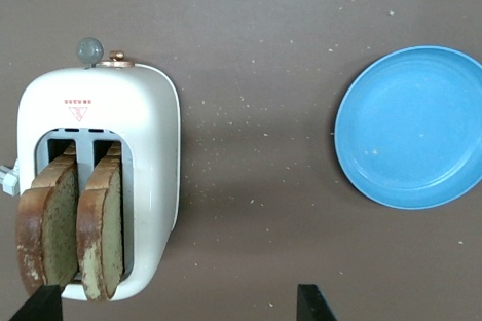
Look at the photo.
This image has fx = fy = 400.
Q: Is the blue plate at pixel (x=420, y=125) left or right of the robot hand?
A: right
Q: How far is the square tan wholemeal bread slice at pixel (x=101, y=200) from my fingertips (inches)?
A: 6.0 in
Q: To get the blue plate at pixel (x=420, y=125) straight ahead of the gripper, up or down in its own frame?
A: up
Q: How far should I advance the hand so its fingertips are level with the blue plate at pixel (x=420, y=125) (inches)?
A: 13.0 in
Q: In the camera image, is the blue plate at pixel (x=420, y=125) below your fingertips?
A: no
